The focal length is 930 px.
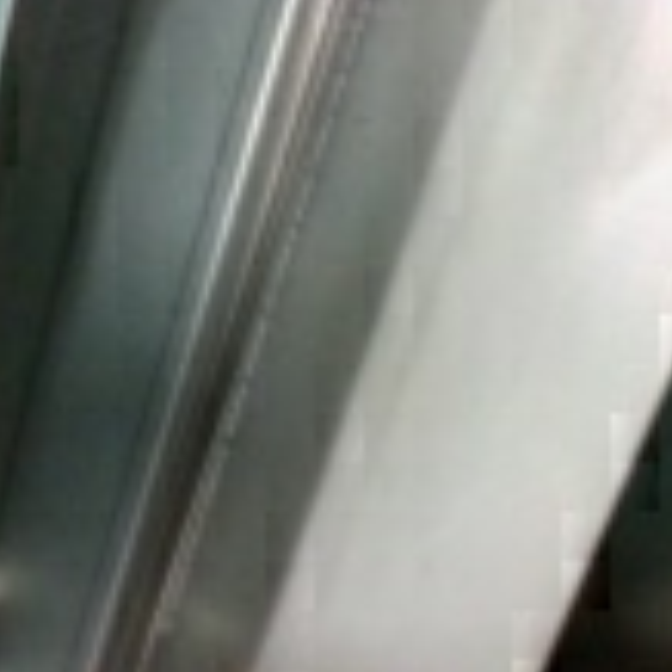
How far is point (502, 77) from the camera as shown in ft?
0.67

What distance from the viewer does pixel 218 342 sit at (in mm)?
218

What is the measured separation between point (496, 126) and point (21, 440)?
142 millimetres

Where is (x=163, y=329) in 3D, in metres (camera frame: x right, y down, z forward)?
(-0.041, -0.001, 0.223)

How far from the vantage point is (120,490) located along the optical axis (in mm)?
232

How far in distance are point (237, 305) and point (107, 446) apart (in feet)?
0.17

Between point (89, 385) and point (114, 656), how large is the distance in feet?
0.23

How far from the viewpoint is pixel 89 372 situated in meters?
0.23

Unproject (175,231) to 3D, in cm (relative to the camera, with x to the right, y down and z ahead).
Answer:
(-3.7, -2.4, 21.9)

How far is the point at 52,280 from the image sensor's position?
235 mm

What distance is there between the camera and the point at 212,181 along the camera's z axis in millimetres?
214

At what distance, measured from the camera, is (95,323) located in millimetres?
232

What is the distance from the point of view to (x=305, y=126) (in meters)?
0.20

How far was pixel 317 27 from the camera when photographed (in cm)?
20.1

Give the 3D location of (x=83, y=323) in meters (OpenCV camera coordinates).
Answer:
(-0.062, -0.003, 0.233)

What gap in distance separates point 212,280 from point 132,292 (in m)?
0.02

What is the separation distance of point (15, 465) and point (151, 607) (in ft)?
0.17

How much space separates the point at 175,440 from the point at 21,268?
5.8 cm
